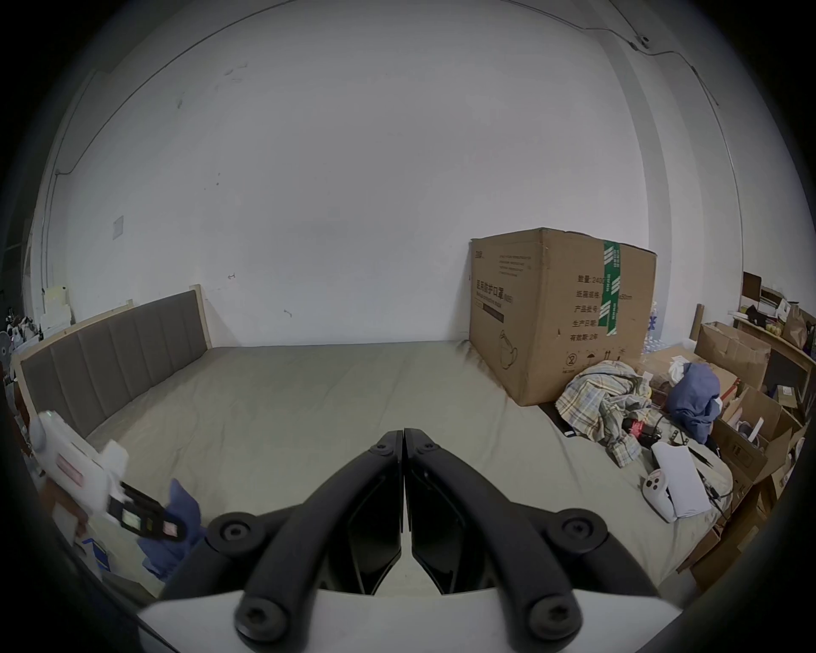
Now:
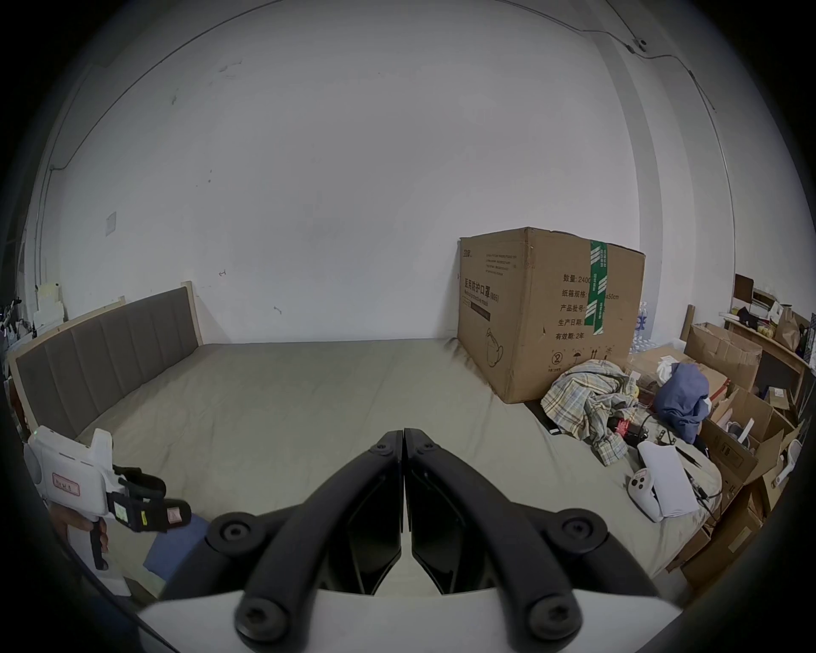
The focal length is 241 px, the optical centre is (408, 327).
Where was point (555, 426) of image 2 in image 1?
[570, 428]
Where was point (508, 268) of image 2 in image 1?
[522, 269]
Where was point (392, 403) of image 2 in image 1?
[406, 406]
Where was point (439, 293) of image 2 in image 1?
[450, 295]
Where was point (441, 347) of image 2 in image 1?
[453, 350]
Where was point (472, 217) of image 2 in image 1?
[483, 219]
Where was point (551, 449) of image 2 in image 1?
[566, 451]
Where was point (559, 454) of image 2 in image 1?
[574, 457]
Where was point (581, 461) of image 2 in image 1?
[596, 463]
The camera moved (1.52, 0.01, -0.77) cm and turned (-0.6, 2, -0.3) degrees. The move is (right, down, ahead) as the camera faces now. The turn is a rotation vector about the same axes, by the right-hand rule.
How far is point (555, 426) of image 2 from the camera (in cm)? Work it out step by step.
Match in image 1: (570, 428)
Lens distortion: too large to triangulate
Estimated depth ≈ 52.9 cm
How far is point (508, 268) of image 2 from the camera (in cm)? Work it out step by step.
Match in image 1: (522, 269)
Lens distortion: too large to triangulate
Estimated depth ≈ 64.0 cm
